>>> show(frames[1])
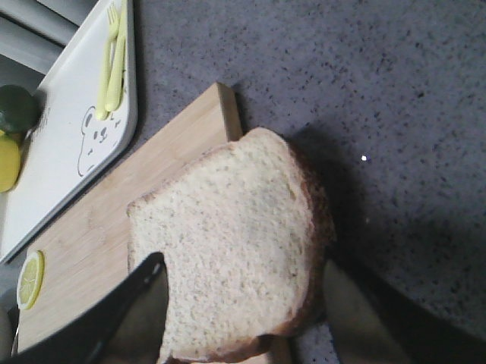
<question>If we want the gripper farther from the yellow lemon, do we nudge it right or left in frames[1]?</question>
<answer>right</answer>
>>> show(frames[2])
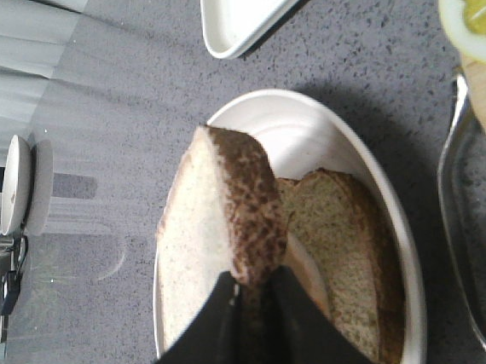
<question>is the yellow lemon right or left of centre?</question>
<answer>right</answer>
